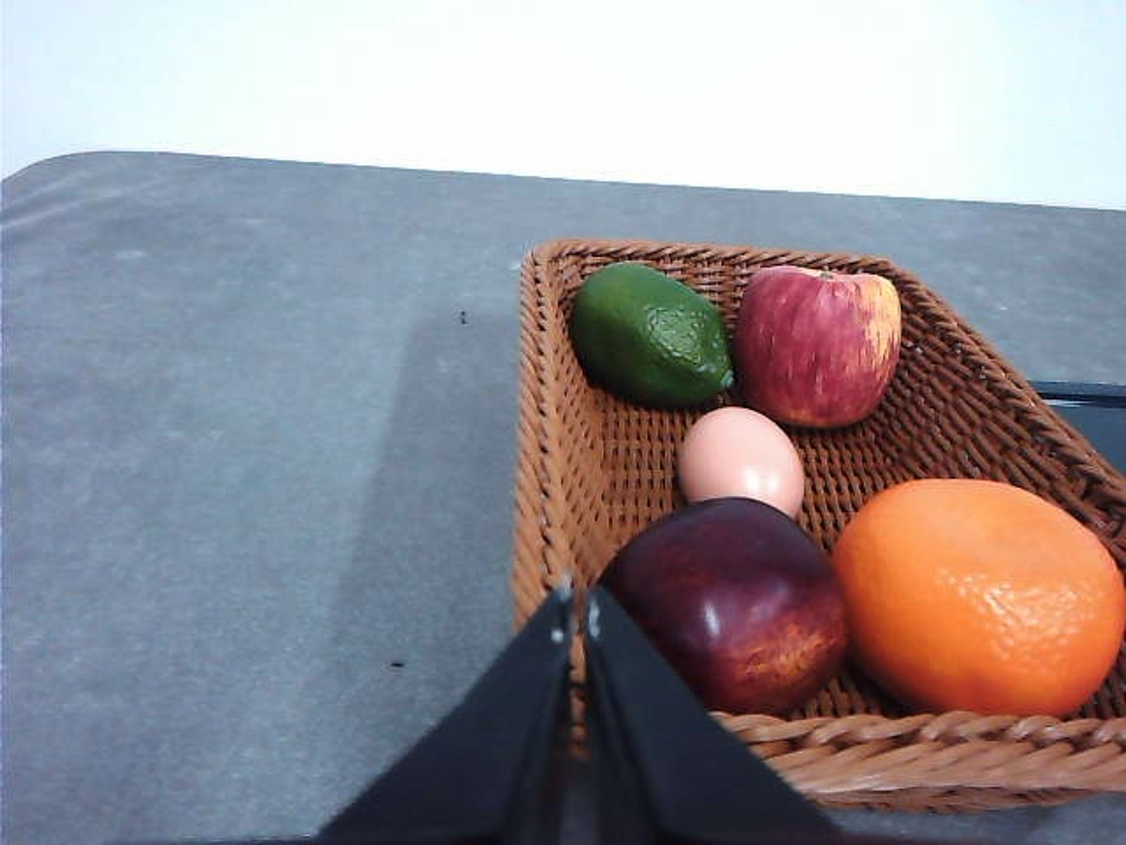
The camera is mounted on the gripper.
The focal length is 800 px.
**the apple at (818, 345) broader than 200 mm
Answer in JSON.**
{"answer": false}

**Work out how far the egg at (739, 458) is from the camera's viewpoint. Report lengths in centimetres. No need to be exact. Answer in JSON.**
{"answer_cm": 28}

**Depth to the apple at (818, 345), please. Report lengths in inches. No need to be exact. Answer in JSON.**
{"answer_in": 13}

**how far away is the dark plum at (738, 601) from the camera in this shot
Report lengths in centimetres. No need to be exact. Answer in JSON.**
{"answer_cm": 20}

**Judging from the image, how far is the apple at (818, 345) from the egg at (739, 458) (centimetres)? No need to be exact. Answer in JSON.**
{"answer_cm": 8}

